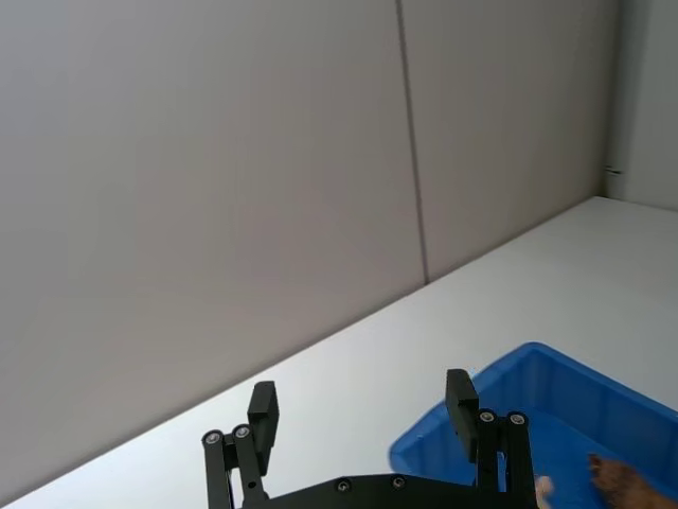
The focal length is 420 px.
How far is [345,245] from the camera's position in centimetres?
53.1

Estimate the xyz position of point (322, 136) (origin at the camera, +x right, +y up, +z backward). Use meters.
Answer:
(-0.021, 0.126, -0.468)

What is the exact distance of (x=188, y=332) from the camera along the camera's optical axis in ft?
1.497

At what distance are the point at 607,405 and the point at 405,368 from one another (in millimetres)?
203

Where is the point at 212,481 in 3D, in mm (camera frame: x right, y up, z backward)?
(-45, -81, -144)

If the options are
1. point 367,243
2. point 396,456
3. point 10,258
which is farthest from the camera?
point 367,243

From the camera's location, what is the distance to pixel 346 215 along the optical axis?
0.518m

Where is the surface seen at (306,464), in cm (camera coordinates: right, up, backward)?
(-3.2, -20.1, -38.6)

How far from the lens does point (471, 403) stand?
16.4 cm

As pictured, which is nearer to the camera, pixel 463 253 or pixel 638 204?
pixel 463 253

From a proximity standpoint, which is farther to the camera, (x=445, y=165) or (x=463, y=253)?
(x=463, y=253)

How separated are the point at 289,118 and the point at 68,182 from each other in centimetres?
21.6

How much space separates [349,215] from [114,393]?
0.325m

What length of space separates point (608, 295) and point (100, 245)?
0.586 m

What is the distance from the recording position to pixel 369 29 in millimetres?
459

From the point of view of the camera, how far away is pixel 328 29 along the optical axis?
1.430ft

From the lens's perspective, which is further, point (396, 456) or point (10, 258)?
point (10, 258)

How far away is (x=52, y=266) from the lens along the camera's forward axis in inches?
14.54

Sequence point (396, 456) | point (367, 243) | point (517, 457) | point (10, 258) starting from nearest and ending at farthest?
1. point (517, 457)
2. point (396, 456)
3. point (10, 258)
4. point (367, 243)

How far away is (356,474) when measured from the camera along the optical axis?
37.4 cm

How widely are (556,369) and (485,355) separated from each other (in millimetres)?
117

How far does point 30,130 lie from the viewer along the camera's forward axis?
0.333 metres

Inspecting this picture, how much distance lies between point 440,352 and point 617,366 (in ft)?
0.590
